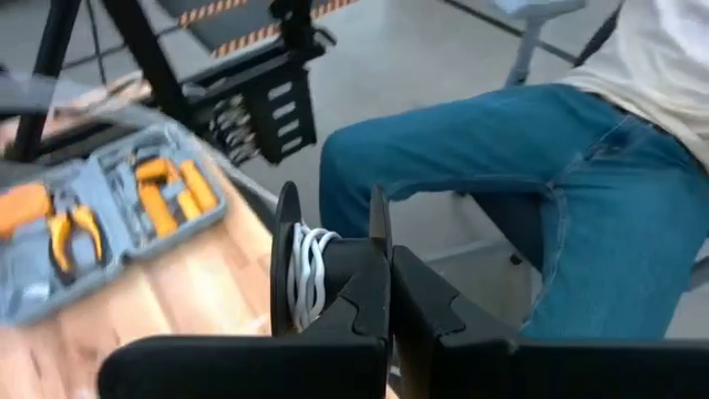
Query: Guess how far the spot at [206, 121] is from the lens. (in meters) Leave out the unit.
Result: 0.569
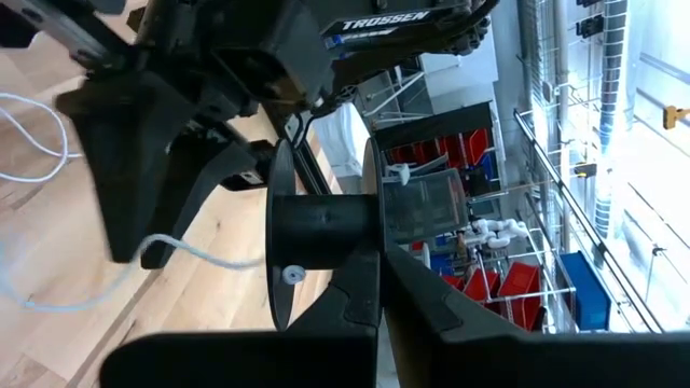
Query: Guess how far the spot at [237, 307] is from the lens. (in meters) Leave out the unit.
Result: 0.457
